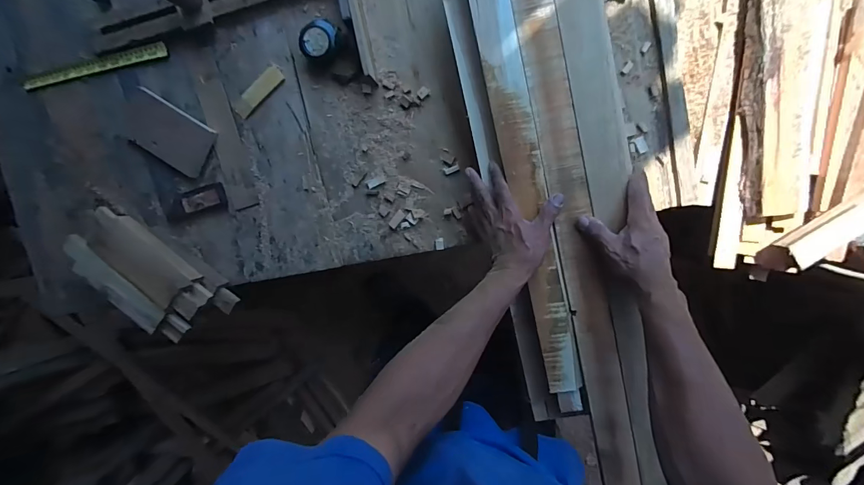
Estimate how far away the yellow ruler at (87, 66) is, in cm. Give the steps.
Endpoints: (23, 84), (166, 48)
Physical size ≈ 26.2 cm
Size in the image = √((166 - 23)² + (84 - 48)²) = 147 px
Focal length ≈ 380 px
Depth = focal length · physical size / size in the image = 380 · 26.2 / 147 = 67.7 cm
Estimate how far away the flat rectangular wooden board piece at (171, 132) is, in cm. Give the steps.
Endpoints: (125, 105), (207, 157)
Physical size ≈ 17.0 cm
Size in the image = √((207 - 125)² + (157 - 105)²) = 97 px
Depth = focal length · physical size / size in the image = 380 · 17.0 / 97 = 66.6 cm
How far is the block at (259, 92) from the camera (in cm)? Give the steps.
Endpoints: (280, 69), (236, 112)
Physical size ≈ 10.5 cm
Size in the image = √((280 - 236)² + (112 - 69)²) = 62 px
Depth = focal length · physical size / size in the image = 380 · 10.5 / 62 = 64.4 cm
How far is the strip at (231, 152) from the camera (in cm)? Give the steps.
Endpoints: (209, 79), (247, 208)
Physical size ≈ 23.5 cm
Size in the image = √((247 - 209)² + (208 - 79)²) = 134 px
Depth = focal length · physical size / size in the image = 380 · 23.5 / 134 = 66.6 cm
